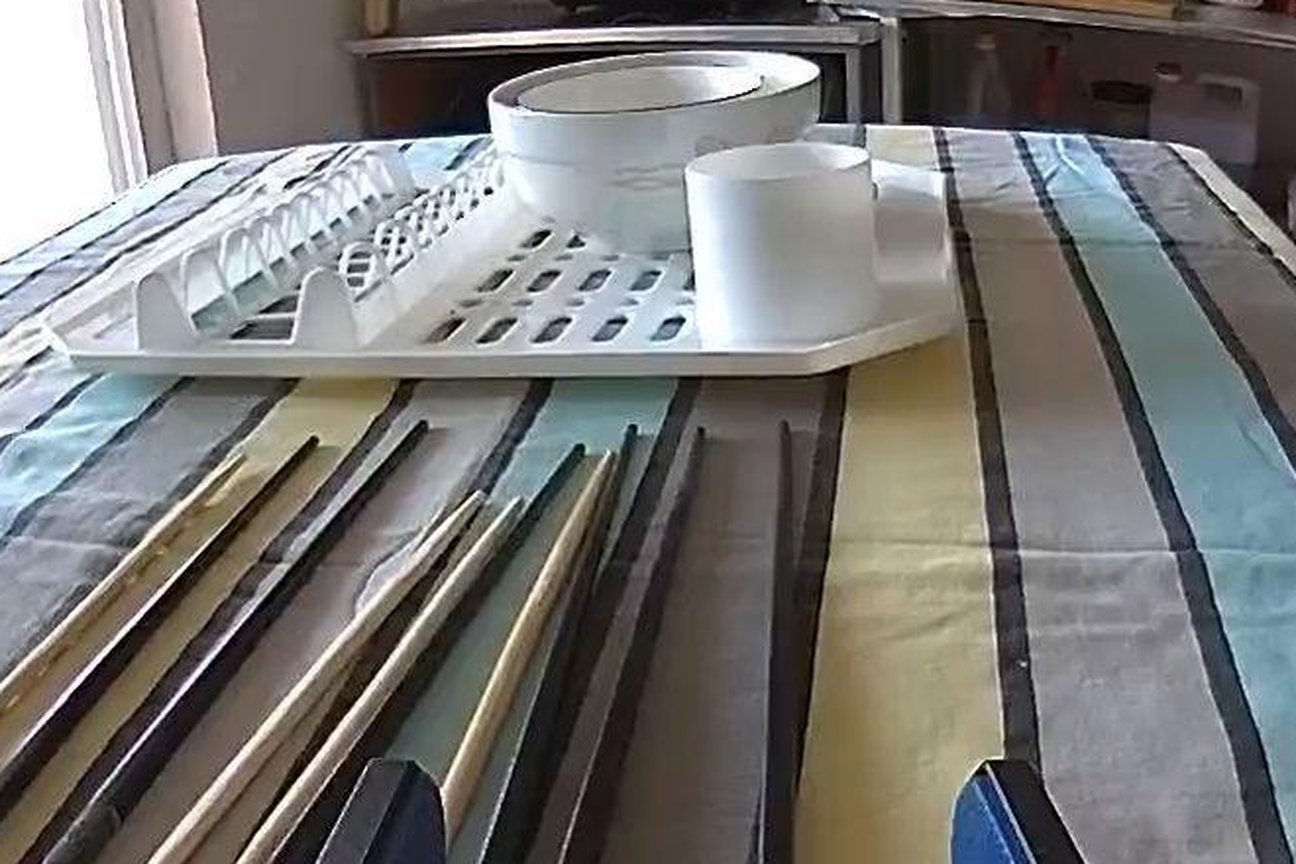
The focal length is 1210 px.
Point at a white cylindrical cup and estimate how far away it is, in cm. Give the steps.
Pixel: (778, 218)
Endpoints: (694, 251), (874, 239)
Size in pixels = √((874 − 694)² + (251 − 239)²) = 180 px
True size ≈ 6.4 cm
Depth = focal length × true size ÷ size in pixels = 1210 × 6.4 ÷ 180 = 43.0 cm
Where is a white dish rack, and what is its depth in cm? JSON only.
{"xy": [244, 281], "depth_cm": 52.8}
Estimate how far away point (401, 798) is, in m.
0.11
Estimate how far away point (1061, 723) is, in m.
0.26
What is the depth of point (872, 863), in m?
0.23
